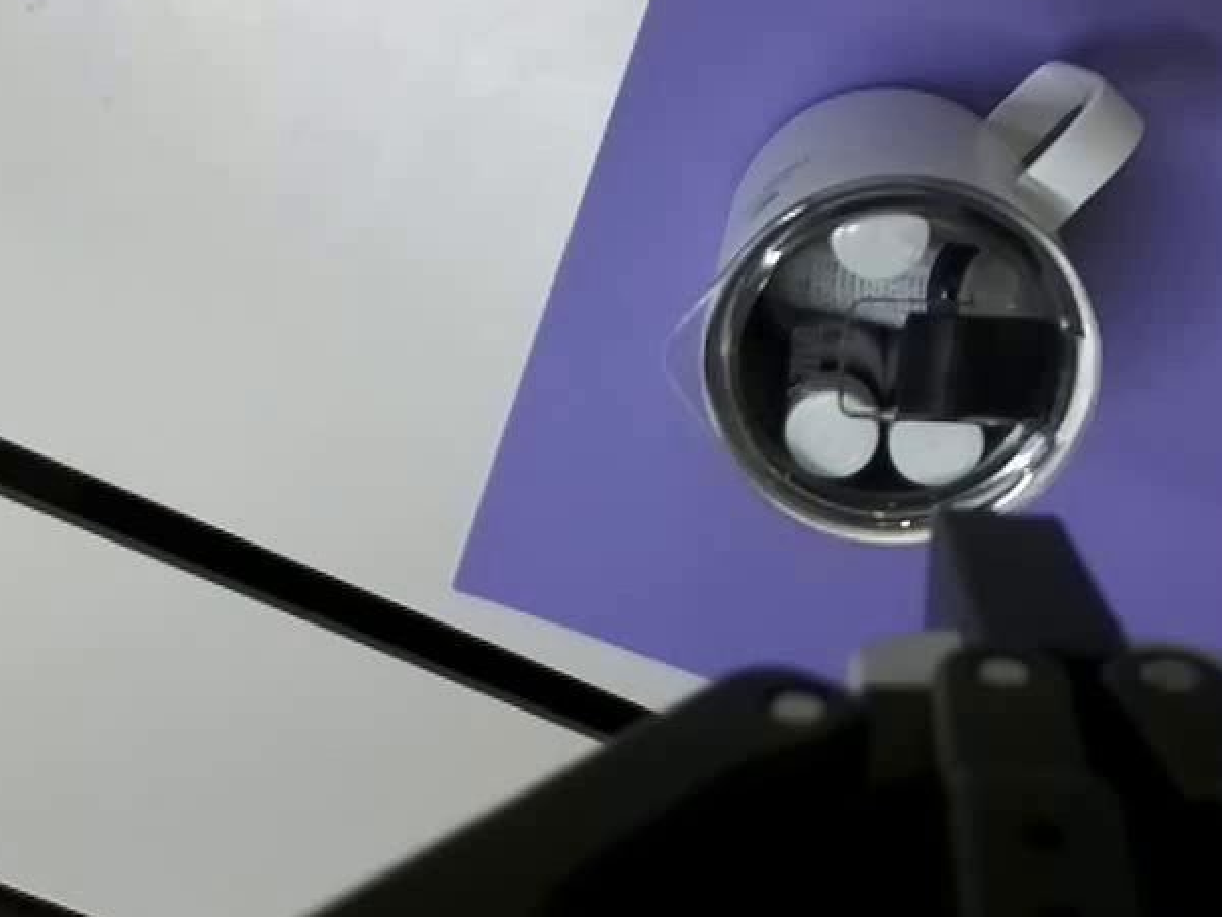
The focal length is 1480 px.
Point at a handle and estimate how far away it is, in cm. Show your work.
Position in the image: (1067, 120)
Edges: (1018, 178), (1111, 85)
Span in the image = sqrt((1111 - 1018)^2 + (178 - 85)^2) = 132 px
Real span: about 2.9 cm
Depth = focal length * real span / span in the image = 1480 * 2.9 / 132 = 32.5 cm
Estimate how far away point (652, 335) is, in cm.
42.7
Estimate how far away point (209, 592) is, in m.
0.475
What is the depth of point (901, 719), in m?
0.129
